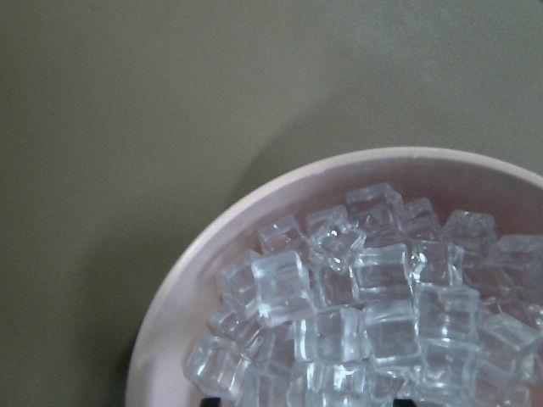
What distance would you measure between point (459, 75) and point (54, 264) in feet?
0.860

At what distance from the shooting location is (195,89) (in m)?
0.227

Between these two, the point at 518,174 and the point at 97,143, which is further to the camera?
the point at 97,143

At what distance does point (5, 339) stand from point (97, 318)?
6.1 centimetres

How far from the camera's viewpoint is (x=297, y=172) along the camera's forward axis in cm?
13.2

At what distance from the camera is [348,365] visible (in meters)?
0.177

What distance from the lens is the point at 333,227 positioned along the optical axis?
0.177 metres

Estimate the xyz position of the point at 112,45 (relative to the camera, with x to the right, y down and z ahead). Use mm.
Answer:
(-93, -91, 227)

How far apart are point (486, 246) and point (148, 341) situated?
14.8cm

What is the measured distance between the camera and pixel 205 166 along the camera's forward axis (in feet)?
0.755

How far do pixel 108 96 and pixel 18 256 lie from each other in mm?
112

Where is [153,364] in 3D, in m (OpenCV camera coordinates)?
(-0.046, 0.063, 0.151)

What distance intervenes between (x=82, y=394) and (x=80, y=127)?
16.5cm

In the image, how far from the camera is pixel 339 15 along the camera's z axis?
22.1 centimetres

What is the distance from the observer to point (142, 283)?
23.7 centimetres

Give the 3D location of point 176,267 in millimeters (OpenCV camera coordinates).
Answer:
(-33, 23, 135)

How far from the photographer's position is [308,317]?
169 mm

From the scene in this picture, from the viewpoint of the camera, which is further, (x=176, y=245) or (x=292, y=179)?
(x=176, y=245)

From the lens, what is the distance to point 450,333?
17.2 cm

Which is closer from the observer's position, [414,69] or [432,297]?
[432,297]

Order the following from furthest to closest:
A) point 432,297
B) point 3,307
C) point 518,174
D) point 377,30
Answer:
point 3,307 > point 377,30 > point 432,297 > point 518,174

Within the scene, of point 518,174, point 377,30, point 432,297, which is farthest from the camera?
point 377,30

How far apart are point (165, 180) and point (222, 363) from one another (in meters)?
0.107
